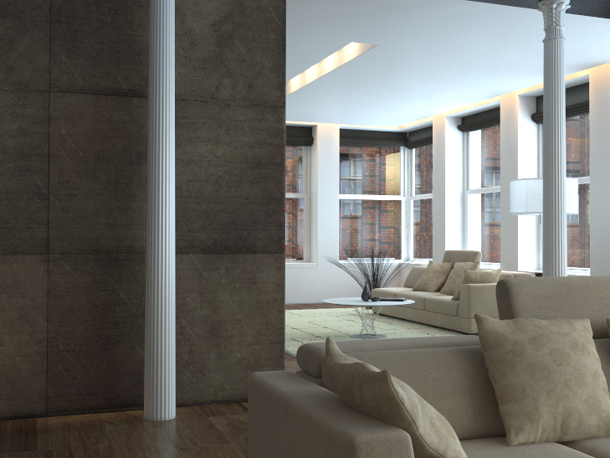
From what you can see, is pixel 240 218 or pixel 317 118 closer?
pixel 240 218

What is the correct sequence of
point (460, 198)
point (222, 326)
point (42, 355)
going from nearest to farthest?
point (42, 355)
point (222, 326)
point (460, 198)

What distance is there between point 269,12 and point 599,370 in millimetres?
3337

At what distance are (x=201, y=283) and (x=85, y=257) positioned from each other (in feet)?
2.47

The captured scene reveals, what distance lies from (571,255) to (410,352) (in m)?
7.22

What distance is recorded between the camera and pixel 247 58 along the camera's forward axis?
5018 mm

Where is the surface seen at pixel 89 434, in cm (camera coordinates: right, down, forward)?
(-121, 115, 417)

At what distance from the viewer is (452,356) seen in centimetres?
277

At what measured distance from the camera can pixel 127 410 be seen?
4743mm

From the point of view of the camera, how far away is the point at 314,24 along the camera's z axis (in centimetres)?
659

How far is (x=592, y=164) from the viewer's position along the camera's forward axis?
8.49m

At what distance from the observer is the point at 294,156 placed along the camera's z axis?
1271cm

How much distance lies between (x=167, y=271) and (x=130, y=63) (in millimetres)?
1370

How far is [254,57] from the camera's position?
5.04 metres

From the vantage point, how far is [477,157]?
1137cm

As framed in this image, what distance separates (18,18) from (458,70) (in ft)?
17.2

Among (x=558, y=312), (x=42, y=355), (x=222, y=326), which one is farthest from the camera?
(x=222, y=326)

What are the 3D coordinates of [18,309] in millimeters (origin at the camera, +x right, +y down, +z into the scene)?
(-1736, 487, 4508)

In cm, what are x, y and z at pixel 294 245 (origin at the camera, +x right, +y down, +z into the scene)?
(-19, 28, 1265)

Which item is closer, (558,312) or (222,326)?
(558,312)

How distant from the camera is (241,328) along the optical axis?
4.98 metres

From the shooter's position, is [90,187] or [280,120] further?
[280,120]

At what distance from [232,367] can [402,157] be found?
9.00m
